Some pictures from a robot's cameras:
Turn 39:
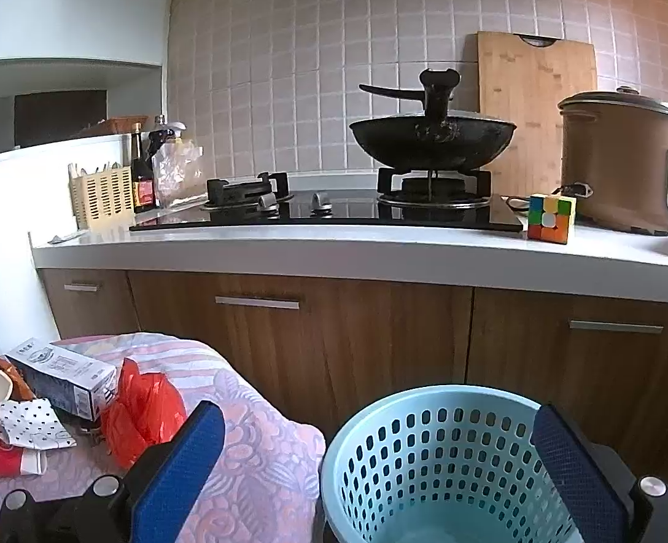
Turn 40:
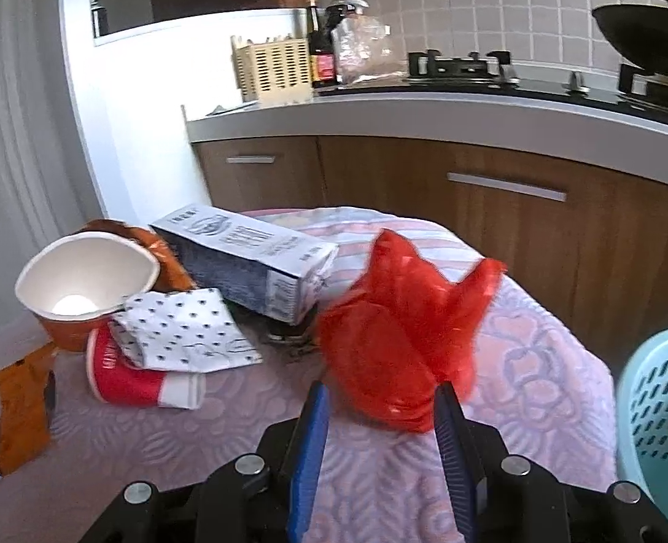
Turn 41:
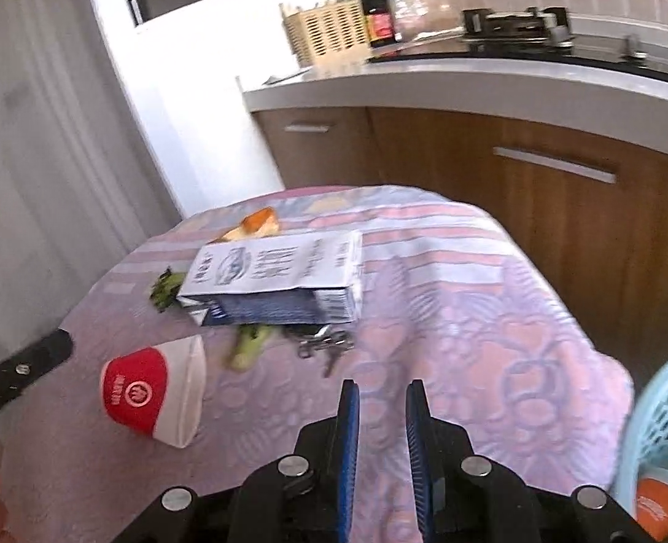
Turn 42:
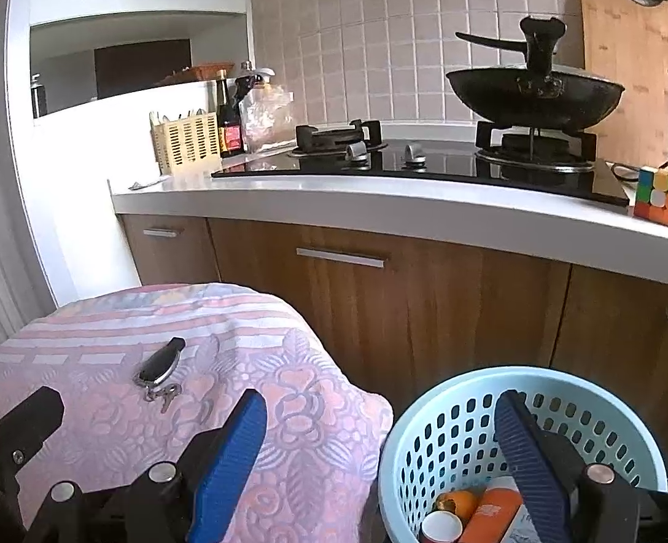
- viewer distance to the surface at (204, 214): 650mm
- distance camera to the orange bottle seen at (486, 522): 347mm
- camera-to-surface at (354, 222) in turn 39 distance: 544mm
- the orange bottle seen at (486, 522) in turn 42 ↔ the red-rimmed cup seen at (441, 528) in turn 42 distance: 62mm
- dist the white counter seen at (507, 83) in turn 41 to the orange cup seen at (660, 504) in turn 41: 468mm
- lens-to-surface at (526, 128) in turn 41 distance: 343mm
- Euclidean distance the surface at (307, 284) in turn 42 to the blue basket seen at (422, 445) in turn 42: 315mm
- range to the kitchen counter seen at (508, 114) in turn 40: 342mm
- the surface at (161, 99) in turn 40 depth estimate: 708mm
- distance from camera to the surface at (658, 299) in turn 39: 342mm
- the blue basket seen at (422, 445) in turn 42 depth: 355mm
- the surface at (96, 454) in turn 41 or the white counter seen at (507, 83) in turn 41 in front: the surface at (96, 454) in turn 41
